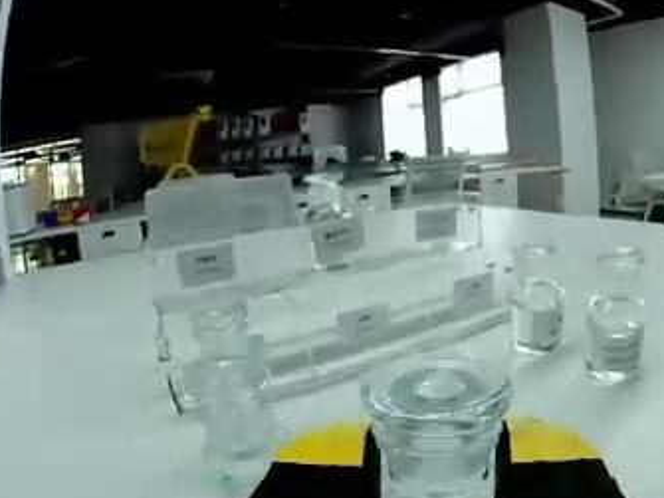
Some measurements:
The point at (454, 68) is at a depth of 5.19 metres.
For the point at (165, 391) versus the point at (221, 112), the deeper object is the point at (221, 112).
From the viewpoint of this photo, the point at (326, 181) is 0.39 metres away.
Measured from the camera, the farther of the point at (387, 125) and the point at (555, 114) is the point at (387, 125).
